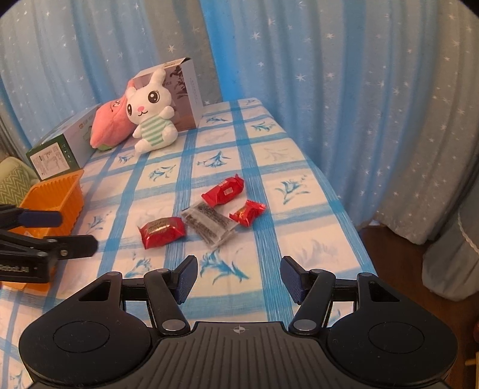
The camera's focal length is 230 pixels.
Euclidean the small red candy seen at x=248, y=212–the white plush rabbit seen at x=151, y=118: 33.4 cm.
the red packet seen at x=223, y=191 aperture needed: 3.1 cm.
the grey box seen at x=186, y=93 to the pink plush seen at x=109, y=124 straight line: 23.2 cm.
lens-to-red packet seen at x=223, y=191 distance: 33.4 cm.
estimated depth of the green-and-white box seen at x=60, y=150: 47.4 cm.
